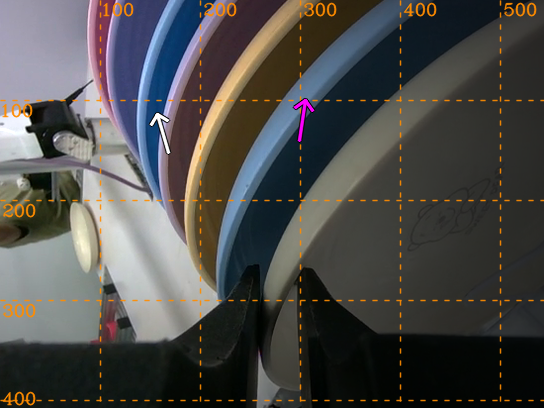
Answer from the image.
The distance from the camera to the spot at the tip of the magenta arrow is 9.4 cm.
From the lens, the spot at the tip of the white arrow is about 15.4 cm away.
